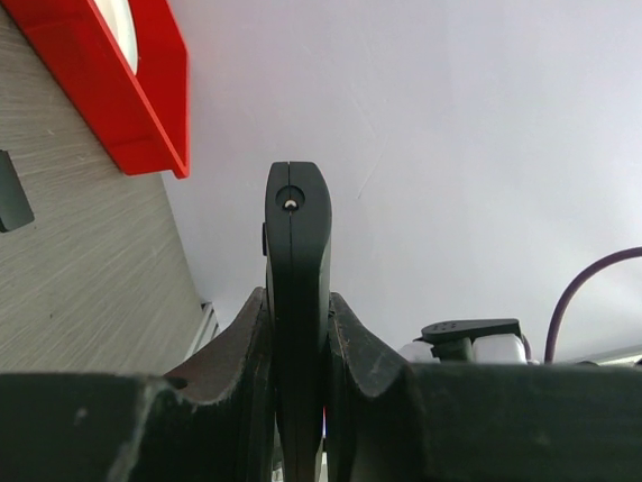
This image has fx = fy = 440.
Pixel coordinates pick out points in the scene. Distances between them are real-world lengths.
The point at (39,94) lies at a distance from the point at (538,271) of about 81.9 cm.
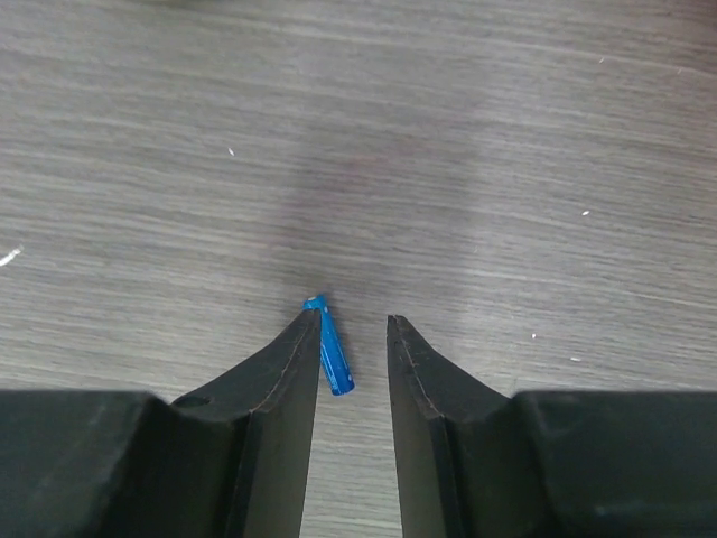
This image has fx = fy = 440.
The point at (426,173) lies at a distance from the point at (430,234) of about 2.6 cm.
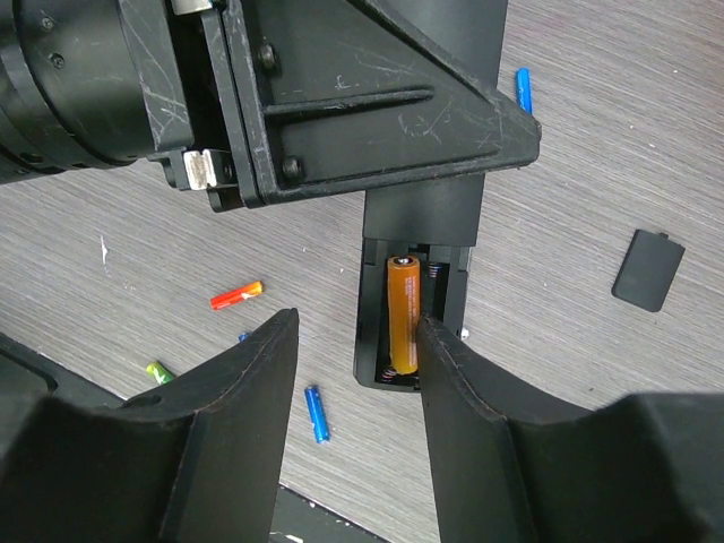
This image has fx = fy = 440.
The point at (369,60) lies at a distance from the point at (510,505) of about 11.1 cm.
